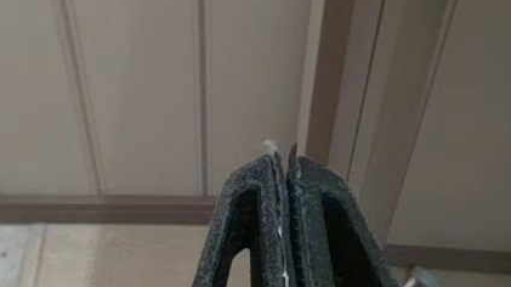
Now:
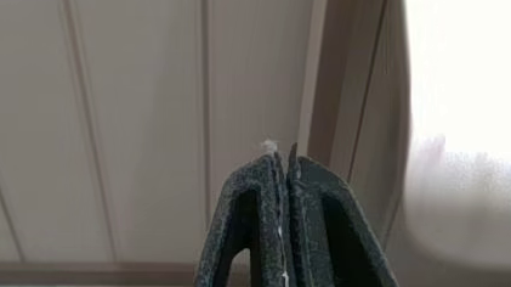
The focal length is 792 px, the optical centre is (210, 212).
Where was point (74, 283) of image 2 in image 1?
[53, 219]
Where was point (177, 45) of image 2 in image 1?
out of view
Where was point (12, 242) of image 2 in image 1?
out of view
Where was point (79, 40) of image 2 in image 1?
out of view
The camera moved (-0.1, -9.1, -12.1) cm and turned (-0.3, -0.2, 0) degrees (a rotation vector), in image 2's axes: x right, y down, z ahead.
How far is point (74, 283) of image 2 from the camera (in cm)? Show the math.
Match in image 1: (53, 219)
Lens distortion: small
Without the rotation = (53, 219) rotated by (0.3, 0.2, 0) degrees = (56, 215)
Disparity in y = 215 - 283 = -68 px
Pixels from centre = 215 - 212 = 3 px
Depth = (focal length * move down - pixels from centre * move ahead) / disparity = (792 * (-9.1) - 3 * (-12.1)) / (-68) = (-7207.2 - (-36.3)) / (-68) = -7170.9 / (-68) = 105.5 cm
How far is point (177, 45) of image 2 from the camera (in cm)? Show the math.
Match in image 1: out of view, so can't triangulate
Depth by eye ~ 69.1 cm
